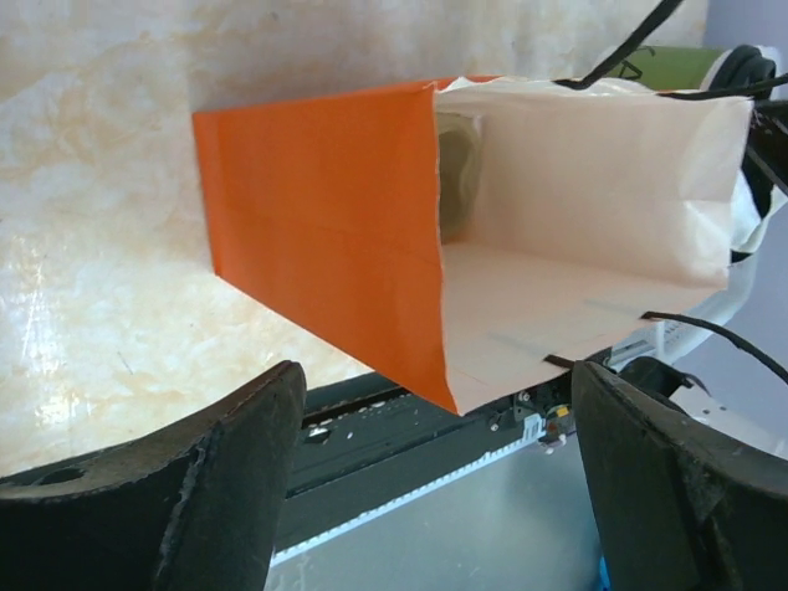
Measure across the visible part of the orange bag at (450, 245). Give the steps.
Actual span ≈ 31.9 cm
Edge pixels: (223, 277), (729, 207)
Span in the image = √((729 - 223)² + (277 - 207)²) = 511 px
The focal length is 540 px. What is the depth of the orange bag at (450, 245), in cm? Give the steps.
Depth = focal length · actual span / span in the image = 540 · 31.9 / 511 = 33.7 cm
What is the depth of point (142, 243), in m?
0.356
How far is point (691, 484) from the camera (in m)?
0.077
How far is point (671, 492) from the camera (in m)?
0.083
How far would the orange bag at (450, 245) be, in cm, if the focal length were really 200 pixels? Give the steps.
Depth = focal length · actual span / span in the image = 200 · 31.9 / 511 = 12.5 cm
